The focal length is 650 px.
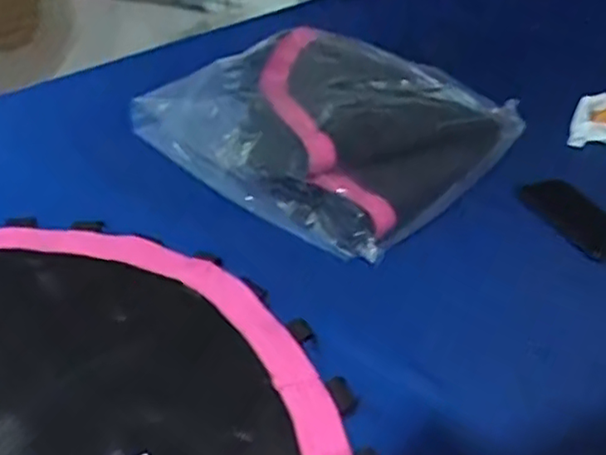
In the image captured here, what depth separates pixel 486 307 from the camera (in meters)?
0.83

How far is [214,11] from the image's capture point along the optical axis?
202.5 centimetres

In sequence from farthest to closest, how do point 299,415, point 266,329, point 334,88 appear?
point 334,88
point 266,329
point 299,415

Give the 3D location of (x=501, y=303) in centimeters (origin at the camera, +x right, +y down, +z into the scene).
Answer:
(25.5, 9.7, 82.9)

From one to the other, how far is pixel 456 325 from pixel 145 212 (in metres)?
0.44

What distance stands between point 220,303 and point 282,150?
21.0 cm

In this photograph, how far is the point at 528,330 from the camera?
82.6 cm

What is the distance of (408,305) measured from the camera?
83.0 centimetres

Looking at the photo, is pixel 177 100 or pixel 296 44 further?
pixel 296 44

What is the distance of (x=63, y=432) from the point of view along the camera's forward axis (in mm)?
519

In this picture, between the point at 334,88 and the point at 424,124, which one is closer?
the point at 424,124

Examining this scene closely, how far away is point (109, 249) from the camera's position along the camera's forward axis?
71.0 centimetres

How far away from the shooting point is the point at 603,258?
0.71 m

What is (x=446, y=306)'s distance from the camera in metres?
0.83

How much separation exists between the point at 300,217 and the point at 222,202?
4.40 inches

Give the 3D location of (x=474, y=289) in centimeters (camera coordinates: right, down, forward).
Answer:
(21.4, 7.7, 80.7)

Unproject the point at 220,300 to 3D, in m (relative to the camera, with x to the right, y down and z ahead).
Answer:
(-0.083, 0.074, 0.651)

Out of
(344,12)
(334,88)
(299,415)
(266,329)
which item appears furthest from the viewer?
(344,12)

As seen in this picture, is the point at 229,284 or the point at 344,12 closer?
the point at 229,284

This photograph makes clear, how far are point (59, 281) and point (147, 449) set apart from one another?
8.94 inches

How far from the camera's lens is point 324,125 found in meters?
0.94

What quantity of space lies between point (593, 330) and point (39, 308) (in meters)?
0.62

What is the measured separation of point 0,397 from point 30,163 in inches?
19.55
